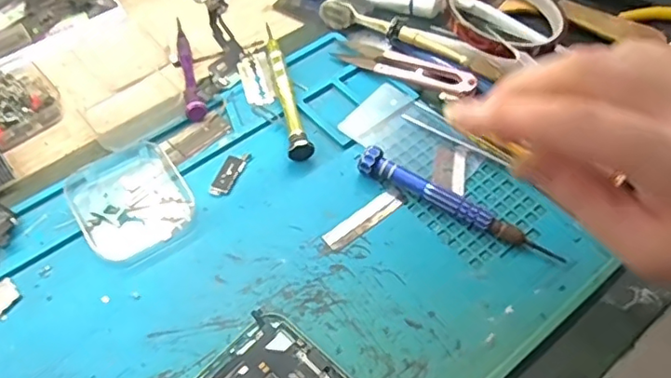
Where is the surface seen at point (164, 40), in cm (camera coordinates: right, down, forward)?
(-13.0, -11.2, 43.1)

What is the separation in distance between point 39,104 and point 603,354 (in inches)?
14.70

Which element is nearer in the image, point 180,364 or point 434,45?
point 180,364

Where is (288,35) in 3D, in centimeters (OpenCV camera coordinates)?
(-3.7, -11.8, 44.8)

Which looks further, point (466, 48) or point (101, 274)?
point (466, 48)

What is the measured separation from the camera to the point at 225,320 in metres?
0.305

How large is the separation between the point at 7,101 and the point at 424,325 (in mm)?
299

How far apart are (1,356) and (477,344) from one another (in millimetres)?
243

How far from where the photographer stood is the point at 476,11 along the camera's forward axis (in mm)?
448

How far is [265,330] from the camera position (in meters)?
0.298

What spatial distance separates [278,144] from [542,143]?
0.620ft

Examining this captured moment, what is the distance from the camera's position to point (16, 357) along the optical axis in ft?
0.935

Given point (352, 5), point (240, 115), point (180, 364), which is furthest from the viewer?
point (352, 5)

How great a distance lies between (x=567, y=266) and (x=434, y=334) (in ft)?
0.279

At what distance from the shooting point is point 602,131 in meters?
0.211

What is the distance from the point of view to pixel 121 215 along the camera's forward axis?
333mm

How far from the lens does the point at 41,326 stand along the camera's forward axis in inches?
11.62

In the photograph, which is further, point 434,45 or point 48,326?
point 434,45

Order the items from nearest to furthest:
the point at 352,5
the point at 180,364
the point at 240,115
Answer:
the point at 180,364 < the point at 240,115 < the point at 352,5

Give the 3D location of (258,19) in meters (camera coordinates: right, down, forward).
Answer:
(-0.062, -0.134, 0.457)

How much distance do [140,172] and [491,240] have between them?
0.212 metres

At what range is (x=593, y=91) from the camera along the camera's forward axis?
0.222 metres

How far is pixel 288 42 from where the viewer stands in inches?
17.50
